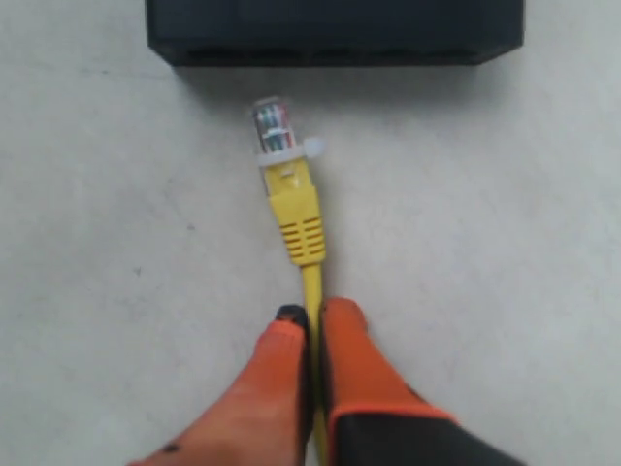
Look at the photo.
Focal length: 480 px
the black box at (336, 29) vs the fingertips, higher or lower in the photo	higher
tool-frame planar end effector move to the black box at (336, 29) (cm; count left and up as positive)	(0, 7)
